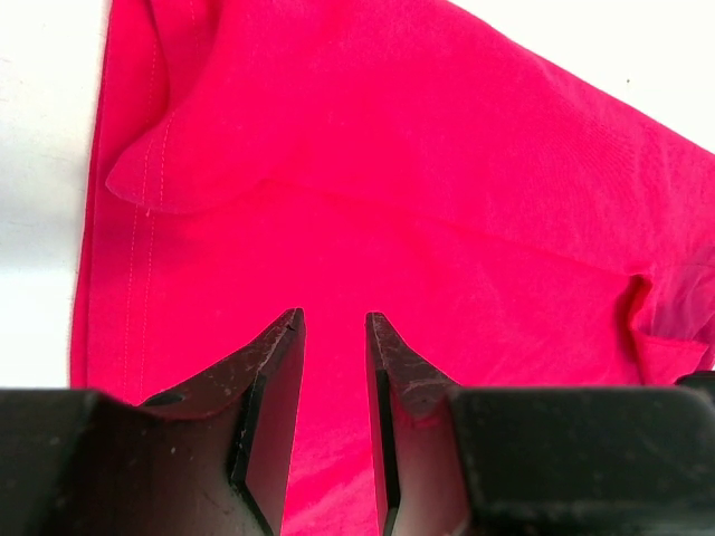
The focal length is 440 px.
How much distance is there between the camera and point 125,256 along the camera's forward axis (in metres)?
0.175

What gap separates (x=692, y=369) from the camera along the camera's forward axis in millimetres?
482

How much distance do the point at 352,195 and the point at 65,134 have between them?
0.118 metres

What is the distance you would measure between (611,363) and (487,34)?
1.084 ft

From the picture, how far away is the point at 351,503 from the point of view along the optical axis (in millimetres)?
293

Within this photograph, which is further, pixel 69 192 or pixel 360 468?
pixel 360 468

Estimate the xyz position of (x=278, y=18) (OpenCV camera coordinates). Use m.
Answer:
(-0.024, -0.086, 0.146)

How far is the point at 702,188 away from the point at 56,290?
18.97 inches

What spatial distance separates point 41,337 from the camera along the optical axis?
171 millimetres

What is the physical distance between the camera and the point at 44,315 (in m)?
0.169

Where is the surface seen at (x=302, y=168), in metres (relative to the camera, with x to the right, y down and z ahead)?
(-0.021, -0.046, 0.195)

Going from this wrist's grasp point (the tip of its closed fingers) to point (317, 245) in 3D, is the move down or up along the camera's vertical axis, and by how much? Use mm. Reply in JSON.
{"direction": "up", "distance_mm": 30}

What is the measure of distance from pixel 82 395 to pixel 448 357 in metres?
0.274

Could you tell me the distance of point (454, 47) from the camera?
0.202m

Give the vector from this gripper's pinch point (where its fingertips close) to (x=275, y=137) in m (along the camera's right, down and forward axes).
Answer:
(-0.023, -0.068, 0.017)

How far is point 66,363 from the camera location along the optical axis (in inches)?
7.03

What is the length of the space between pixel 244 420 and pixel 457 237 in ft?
0.682

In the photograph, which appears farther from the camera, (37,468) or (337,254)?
(337,254)

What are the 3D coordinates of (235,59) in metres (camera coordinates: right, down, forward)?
(-0.037, -0.069, 0.140)

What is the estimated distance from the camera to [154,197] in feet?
0.487

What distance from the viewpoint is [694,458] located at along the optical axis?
3.1 centimetres

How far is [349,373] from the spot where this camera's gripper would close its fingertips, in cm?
11.2

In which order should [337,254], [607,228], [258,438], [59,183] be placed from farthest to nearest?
[607,228], [337,254], [59,183], [258,438]

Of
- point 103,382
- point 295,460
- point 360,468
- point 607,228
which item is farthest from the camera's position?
point 607,228

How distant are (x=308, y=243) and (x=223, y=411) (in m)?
0.154

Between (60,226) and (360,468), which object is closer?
(60,226)

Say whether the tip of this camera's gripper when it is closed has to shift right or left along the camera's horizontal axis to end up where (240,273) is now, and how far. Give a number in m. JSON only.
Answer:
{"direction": "left", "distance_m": 0.044}
